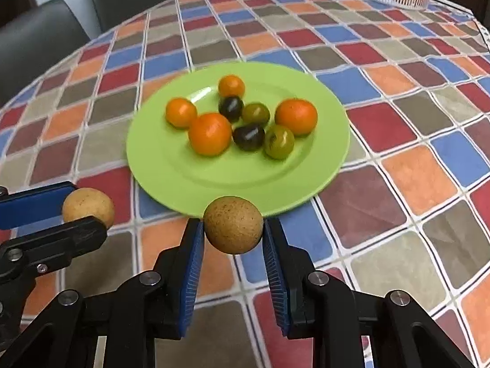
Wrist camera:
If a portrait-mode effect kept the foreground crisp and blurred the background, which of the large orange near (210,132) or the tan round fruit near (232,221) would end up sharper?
the tan round fruit

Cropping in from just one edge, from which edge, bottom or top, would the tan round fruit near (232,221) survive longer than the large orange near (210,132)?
top

